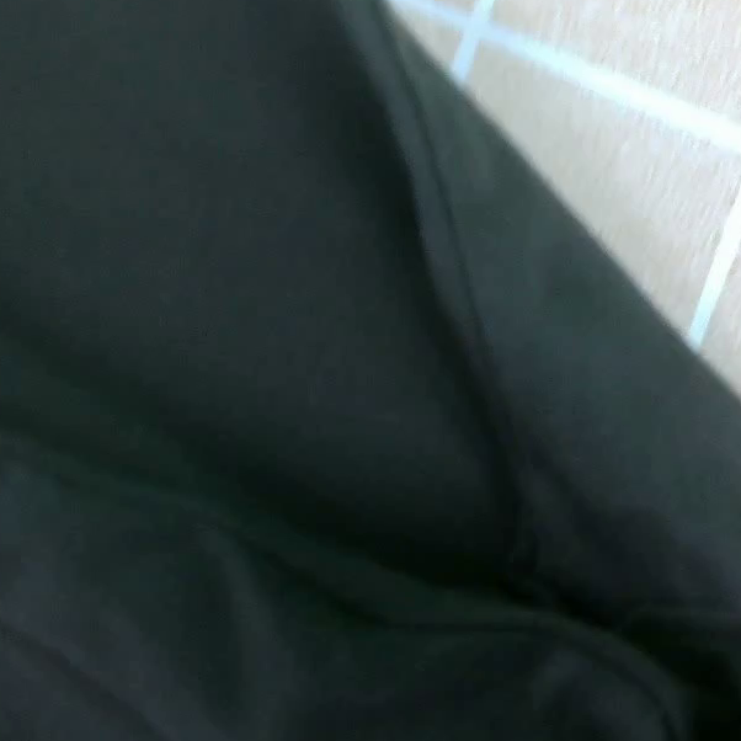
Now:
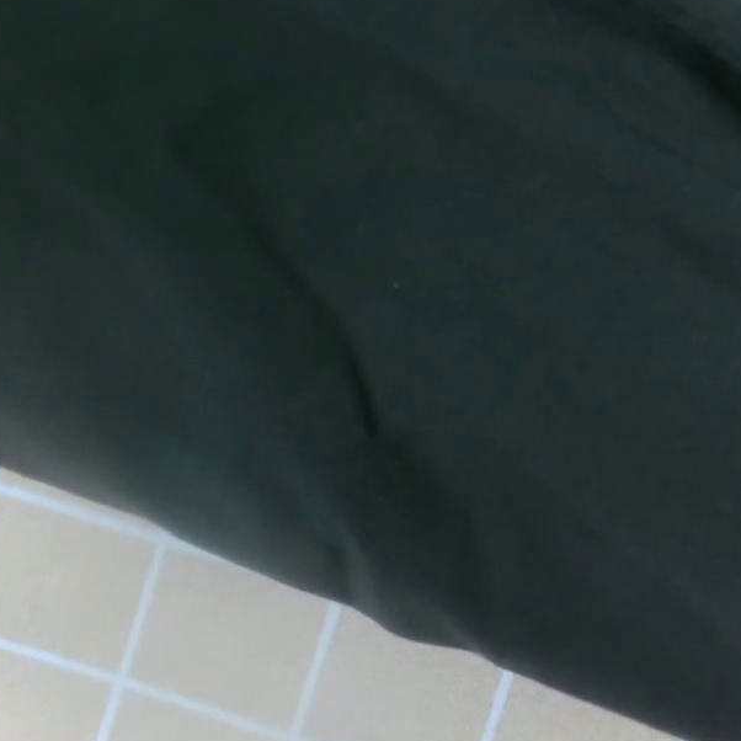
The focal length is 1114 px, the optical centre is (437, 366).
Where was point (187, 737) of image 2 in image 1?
out of view
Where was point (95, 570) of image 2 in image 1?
out of view
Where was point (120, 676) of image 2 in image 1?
out of view
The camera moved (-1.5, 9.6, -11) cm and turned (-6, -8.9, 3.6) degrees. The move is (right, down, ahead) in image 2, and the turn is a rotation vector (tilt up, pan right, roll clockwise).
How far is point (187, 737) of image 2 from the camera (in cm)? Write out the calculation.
Same point in image 1: out of view, so can't triangulate
Depth by eye ≈ 29.4 cm
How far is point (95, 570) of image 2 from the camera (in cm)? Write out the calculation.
Same point in image 1: out of view, so can't triangulate
Depth by eye ≈ 29.2 cm
